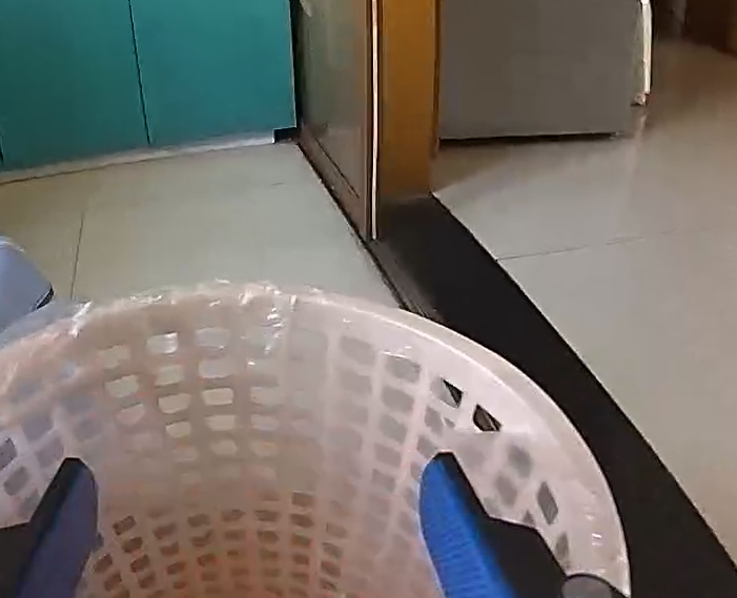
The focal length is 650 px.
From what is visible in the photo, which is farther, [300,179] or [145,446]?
[300,179]

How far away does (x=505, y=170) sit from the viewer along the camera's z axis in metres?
1.708

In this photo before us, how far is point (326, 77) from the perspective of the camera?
4.756 ft

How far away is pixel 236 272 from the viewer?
1.232m

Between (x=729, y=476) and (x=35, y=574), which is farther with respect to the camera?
(x=729, y=476)

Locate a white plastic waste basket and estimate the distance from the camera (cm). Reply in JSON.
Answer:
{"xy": [231, 359], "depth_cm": 31.3}

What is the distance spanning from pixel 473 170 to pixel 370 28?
691 mm

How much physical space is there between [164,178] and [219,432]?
1388 millimetres

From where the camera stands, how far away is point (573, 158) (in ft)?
5.970

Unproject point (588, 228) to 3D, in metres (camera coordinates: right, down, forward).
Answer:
(0.524, -0.164, 1.466)

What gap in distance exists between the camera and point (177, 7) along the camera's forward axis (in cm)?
148.2

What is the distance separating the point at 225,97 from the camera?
166.1 cm

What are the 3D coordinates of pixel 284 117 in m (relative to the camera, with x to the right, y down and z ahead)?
(-0.226, -0.509, 1.751)

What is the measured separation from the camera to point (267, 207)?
4.801ft

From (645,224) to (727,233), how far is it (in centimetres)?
24.9

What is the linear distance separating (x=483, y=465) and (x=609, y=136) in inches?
77.96

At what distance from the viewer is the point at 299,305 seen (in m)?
0.304

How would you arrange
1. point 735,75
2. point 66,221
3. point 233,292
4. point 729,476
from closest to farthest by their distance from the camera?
point 233,292
point 729,476
point 66,221
point 735,75
